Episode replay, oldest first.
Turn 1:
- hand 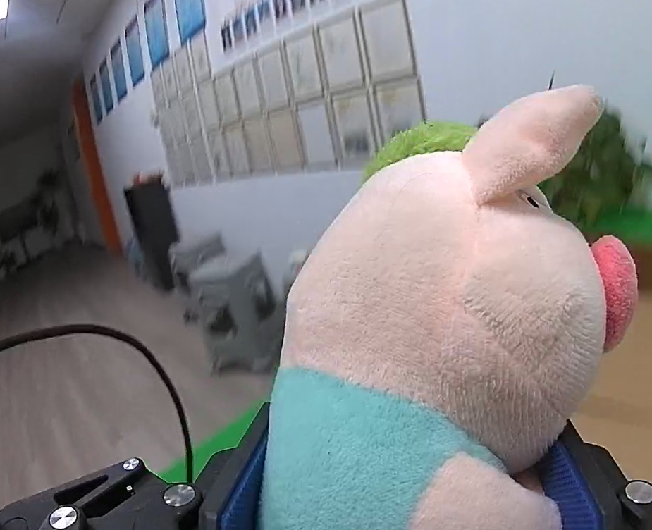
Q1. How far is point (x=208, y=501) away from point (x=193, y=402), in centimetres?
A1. My estimate is 244.7 centimeters.

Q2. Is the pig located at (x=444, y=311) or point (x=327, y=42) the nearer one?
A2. The nearer one is the pig located at (x=444, y=311).

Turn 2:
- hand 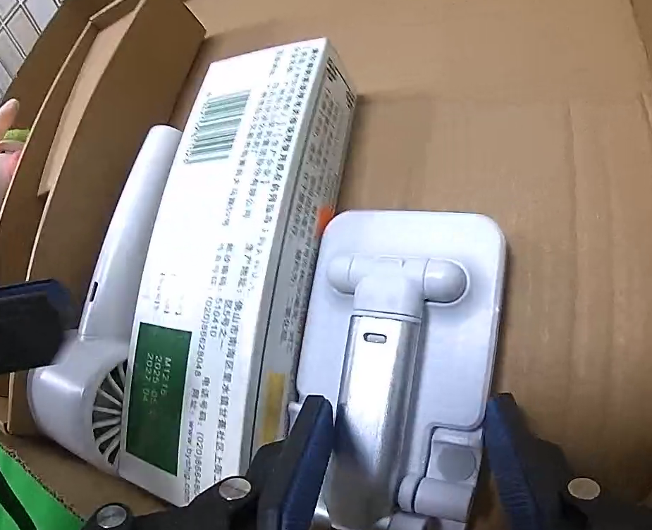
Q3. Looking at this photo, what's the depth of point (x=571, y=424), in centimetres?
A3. Estimated at 11.6 centimeters.

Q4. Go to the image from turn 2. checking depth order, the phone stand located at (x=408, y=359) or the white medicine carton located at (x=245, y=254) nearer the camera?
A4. It's the phone stand.

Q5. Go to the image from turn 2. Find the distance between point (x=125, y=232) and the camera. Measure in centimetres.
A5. Roughly 19.7 centimeters from the viewpoint.

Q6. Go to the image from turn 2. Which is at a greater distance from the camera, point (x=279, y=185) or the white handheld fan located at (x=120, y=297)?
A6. the white handheld fan located at (x=120, y=297)

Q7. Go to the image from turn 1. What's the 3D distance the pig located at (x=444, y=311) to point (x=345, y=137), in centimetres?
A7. I'd say 213.7 centimeters.

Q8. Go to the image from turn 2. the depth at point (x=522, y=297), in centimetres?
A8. 13.6 centimeters from the camera.

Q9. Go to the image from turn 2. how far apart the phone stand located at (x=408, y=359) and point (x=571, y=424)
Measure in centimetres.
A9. I get 5.9 centimeters.

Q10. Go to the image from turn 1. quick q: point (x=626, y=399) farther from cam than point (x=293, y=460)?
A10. Yes.

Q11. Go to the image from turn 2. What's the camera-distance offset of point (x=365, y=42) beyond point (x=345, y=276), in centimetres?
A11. 5.0 centimeters.

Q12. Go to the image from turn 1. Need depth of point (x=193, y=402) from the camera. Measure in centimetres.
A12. About 229.4 centimeters.

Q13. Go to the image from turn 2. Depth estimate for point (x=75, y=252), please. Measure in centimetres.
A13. I'd estimate 20.3 centimeters.

